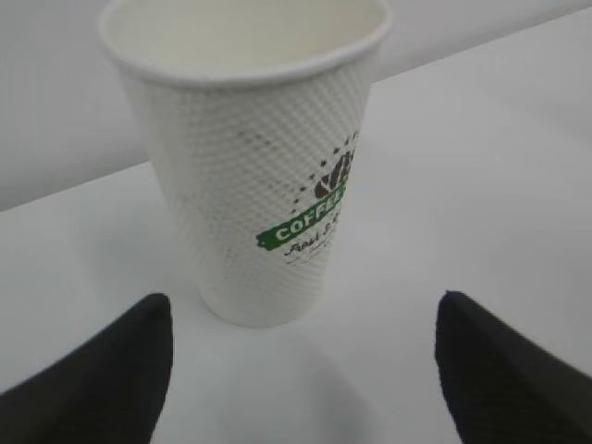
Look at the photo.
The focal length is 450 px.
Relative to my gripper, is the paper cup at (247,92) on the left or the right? left
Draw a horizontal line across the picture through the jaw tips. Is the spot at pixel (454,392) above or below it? below
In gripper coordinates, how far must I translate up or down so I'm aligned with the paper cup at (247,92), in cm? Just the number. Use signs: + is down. -6.0
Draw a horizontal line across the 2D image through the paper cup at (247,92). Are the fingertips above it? no
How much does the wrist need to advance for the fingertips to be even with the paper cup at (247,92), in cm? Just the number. 0.8
